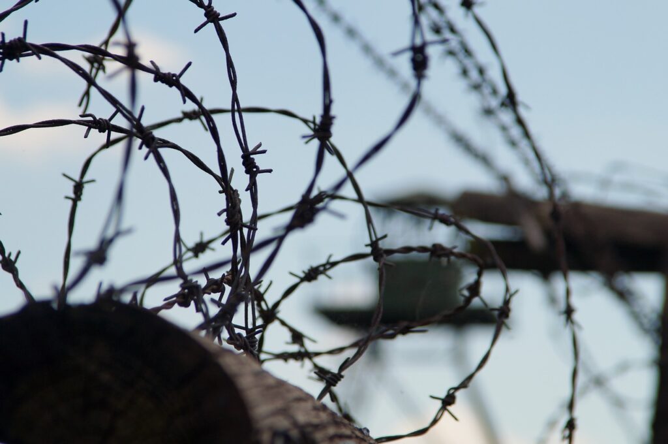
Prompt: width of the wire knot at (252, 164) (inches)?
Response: approximately 0.9 in

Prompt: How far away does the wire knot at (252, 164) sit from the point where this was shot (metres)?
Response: approximately 0.891 m

